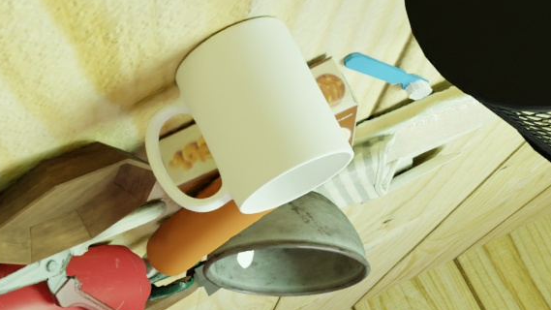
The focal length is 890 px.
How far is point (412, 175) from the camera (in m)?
1.073
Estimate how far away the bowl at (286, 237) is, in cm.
78.6
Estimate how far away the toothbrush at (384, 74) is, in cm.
70.2
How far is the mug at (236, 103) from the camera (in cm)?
52.9
